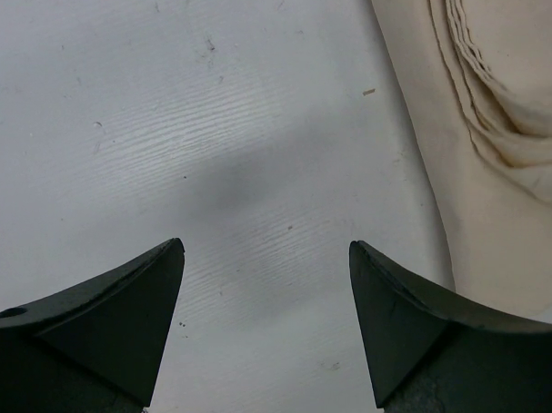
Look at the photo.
Prompt: Taking 5.6in as the threshold, is the spot at (25, 290) beyond it from the camera? (yes/no)
Response: yes

Prompt: From this vantage point, how far off is the spot at (204, 378)? I need it in inches. Digits only.
Response: 11.2

Prompt: What's the length of the vector from the spot at (425, 196) to the spot at (244, 229)? I need it in inches. Digits only.
Response: 5.9

Prompt: What's the depth of the spot at (272, 200) in this frame? I need it in inches. Digits only.
Response: 10.7

Prompt: Say the depth of the spot at (244, 229). I need it in inches. Digits only.
Response: 10.7

Prompt: Which has the lower depth value, the spot at (51, 155) or the spot at (362, 393)?
Response: spot at (51, 155)

